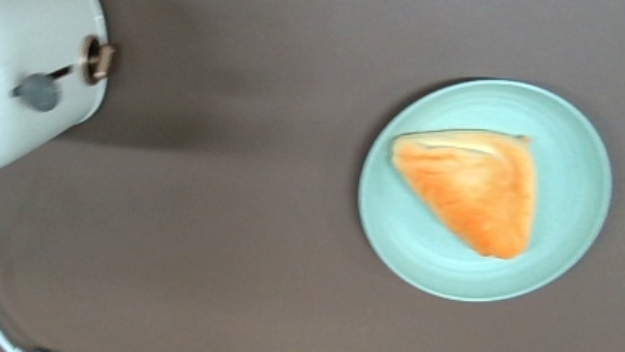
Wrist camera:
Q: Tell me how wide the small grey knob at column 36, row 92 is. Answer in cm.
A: Roughly 2.5 centimetres
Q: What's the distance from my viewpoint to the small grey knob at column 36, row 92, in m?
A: Roughly 0.365 metres
